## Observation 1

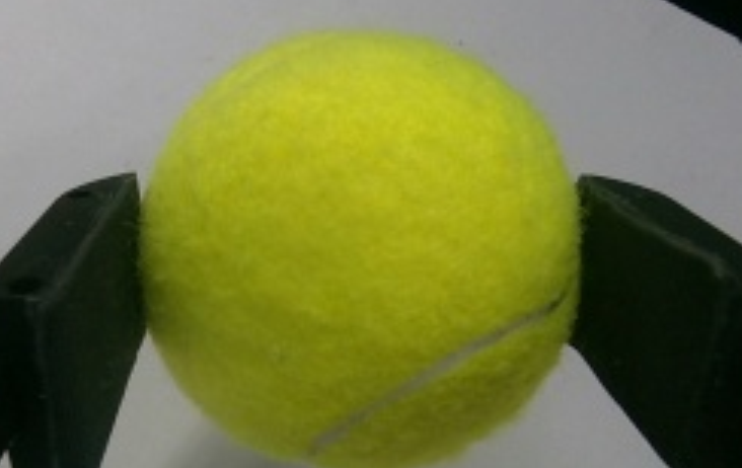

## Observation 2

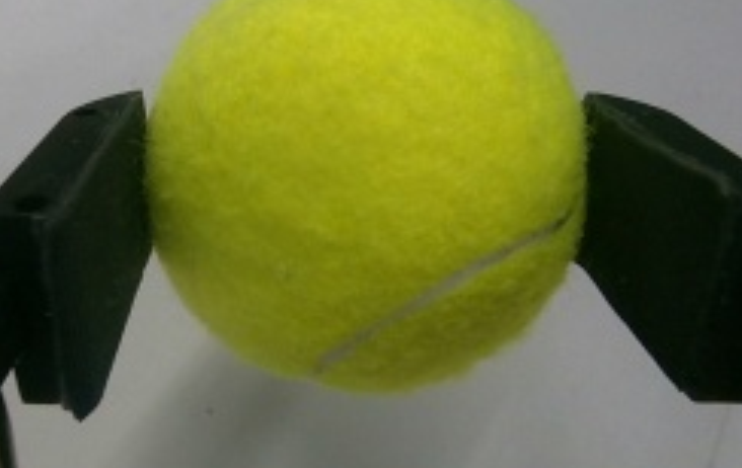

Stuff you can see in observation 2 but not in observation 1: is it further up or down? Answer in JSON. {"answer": "down"}
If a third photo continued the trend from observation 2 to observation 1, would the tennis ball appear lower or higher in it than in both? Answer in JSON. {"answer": "lower"}
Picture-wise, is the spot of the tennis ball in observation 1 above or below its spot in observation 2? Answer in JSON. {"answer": "below"}
